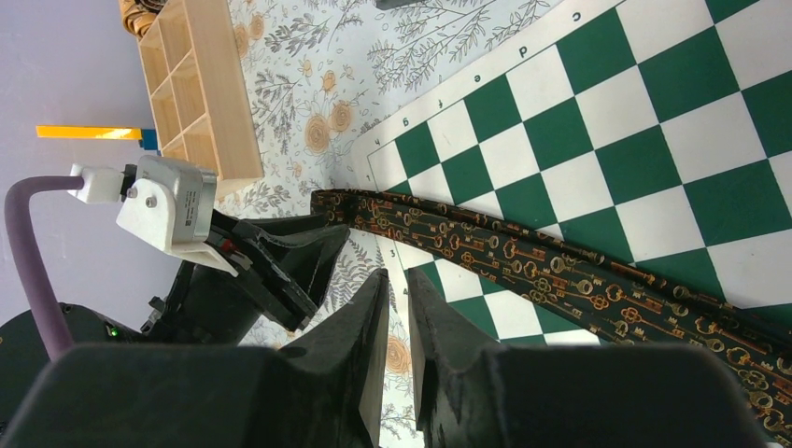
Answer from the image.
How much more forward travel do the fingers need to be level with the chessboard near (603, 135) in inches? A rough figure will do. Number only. 5
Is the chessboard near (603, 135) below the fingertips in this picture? no
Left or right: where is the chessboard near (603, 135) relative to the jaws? right
